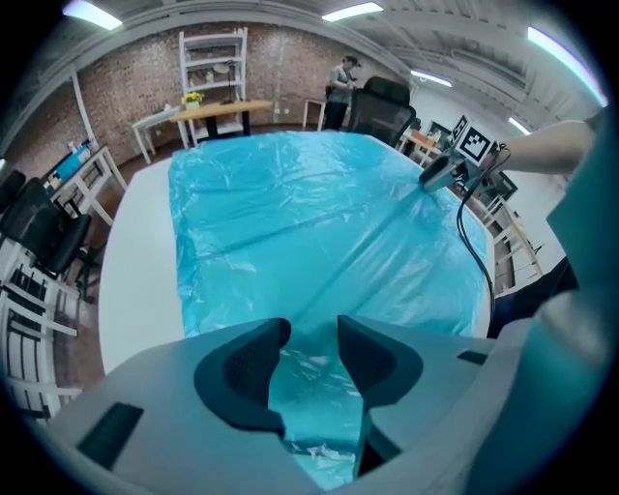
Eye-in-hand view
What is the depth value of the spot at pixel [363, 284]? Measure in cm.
13.9
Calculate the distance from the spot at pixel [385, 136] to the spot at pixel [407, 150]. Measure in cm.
79.9
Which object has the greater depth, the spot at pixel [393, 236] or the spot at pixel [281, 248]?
spot at pixel [393, 236]
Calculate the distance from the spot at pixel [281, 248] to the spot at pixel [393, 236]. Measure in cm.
14.9
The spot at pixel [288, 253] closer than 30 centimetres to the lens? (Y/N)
Y
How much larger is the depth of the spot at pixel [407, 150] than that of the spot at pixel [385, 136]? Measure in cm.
45.4
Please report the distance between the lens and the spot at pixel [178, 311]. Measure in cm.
9.6
